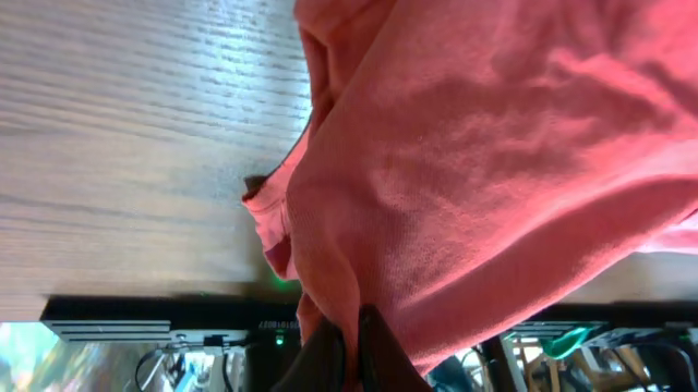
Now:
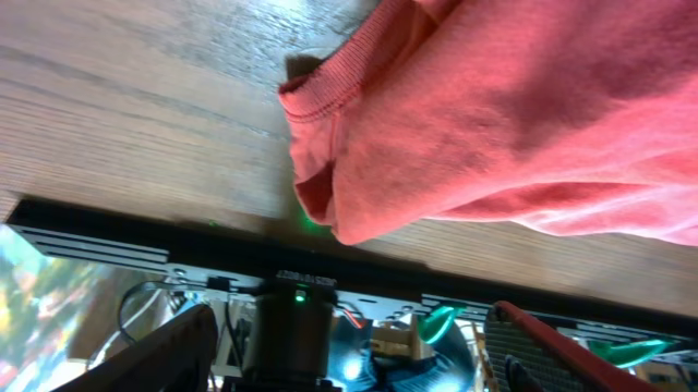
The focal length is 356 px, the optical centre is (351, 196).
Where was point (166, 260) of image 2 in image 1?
[169, 329]
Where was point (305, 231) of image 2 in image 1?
[278, 287]
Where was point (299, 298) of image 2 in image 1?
[279, 342]
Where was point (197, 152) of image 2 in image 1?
[187, 246]
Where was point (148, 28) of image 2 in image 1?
[151, 183]
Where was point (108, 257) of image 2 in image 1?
[121, 335]
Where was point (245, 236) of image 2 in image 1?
[231, 299]
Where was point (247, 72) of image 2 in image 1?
[215, 196]
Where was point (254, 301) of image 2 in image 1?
[244, 351]
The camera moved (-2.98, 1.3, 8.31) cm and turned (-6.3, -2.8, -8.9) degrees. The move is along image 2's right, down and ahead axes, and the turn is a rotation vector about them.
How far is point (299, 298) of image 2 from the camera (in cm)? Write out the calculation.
Same point in image 1: (279, 342)
Lens distortion: small
Without the rotation = (279, 342) rotated by (6.3, 2.8, 8.9) degrees = (281, 286)
Parallax in x = 281 - 299 = -18 px
Pixels from centre = 281 - 351 = -70 px
Depth = (focal length * move right - pixels from centre * move ahead) / parallax = (356 * (-2.98) - (-70) * 8.31) / (-18) = (-1060.88 - (-581.7)) / (-18) = -479.18 / (-18) = 26.6 cm
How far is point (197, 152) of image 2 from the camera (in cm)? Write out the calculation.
Same point in image 1: (187, 246)
Lens distortion: small
Without the rotation = (187, 246) rotated by (6.3, 2.8, 8.9) degrees = (206, 182)
Parallax in y = 182 - 152 = 30 px
Pixels from centre = 182 - 196 = -14 px
Depth = (focal length * move down - pixels from centre * move ahead) / parallax = (356 * 1.3 - (-14) * 8.31) / 30 = (462.8 - (-116.34)) / 30 = 579.14 / 30 = 19.3 cm
